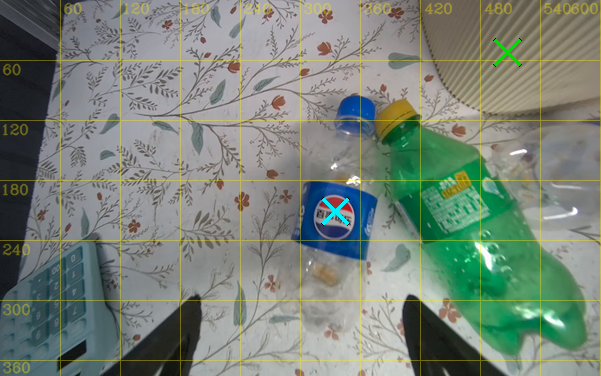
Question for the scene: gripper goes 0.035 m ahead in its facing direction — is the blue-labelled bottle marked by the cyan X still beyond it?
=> yes
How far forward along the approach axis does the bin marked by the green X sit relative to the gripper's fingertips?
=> about 0.095 m
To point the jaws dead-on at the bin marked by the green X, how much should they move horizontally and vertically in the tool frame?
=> right by 0.135 m, up by 0.100 m
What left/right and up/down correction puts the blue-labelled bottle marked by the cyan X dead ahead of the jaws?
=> right by 0.024 m, up by 0.014 m
